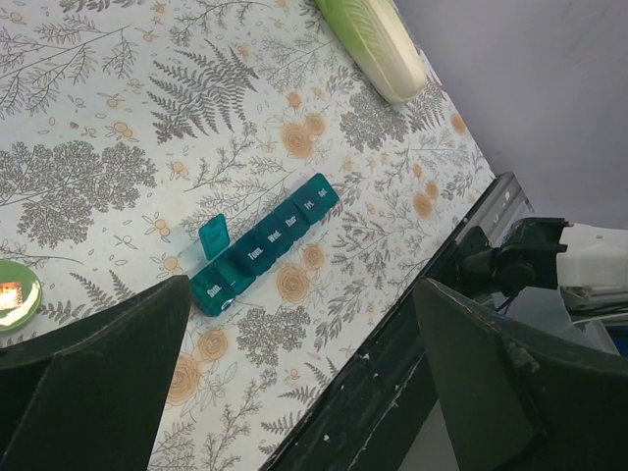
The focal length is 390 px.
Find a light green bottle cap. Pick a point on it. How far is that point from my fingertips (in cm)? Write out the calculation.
Where the fingertips would meet: pixel (302, 285), depth ≈ 14.9 cm
Light green bottle cap: pixel (21, 285), depth ≈ 26.4 cm
Forward = object depth - fingertip depth = 26.4 - 14.9 = 11.5 cm
Right of the fingertips ≈ -19.6 cm
Down from the fingertips ≈ 1.4 cm
Distance = √(forward² + right² + down²) = √(11.5² + (-19.6)² + 1.4²) = 22.8 cm
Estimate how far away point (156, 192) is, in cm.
35.0
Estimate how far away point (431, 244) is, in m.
0.554
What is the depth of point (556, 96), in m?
0.620
